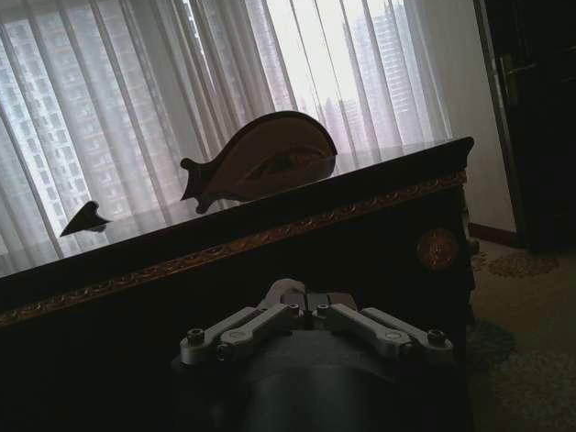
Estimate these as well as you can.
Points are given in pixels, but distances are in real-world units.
What distance is there between point x=391, y=42 and point x=411, y=250? Tell me briefly. Just about 2.2 meters.
Estimate how far from the lens point x=378, y=16 is. Tell me briefly. Around 2.2 meters.
between point x=184, y=115 and point x=562, y=68 which is further from camera
Tell me briefly. point x=184, y=115
What's the camera depth reading for point x=307, y=45? Tell me briefly. Around 2.1 meters.
From where this photo was taken, how far away is point x=420, y=114? Tell me briefly. 2.3 meters from the camera.
